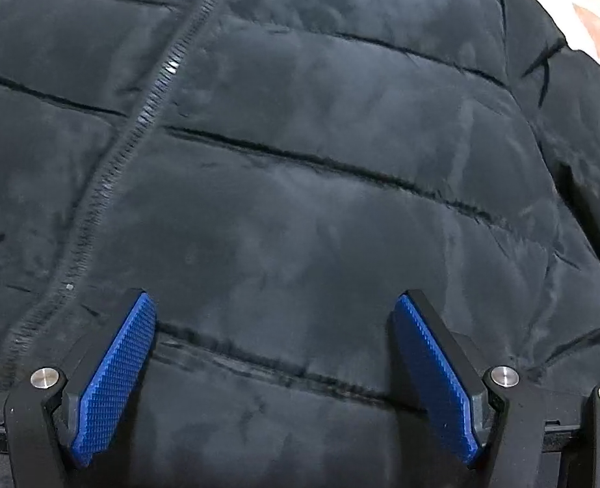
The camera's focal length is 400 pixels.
Find the depth of pixel (26,70). (Unit: inches) Leave out the unit. 6.0
Answer this for the image: pixel (216,223) closer to the camera than pixel (496,63)? Write 1 for yes and 0 for no. 1
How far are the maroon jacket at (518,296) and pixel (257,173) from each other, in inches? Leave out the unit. not found
Estimate the camera's range to the black quilted puffer jacket at (210,148). (Unit: inches) Leave out the unit. 5.9
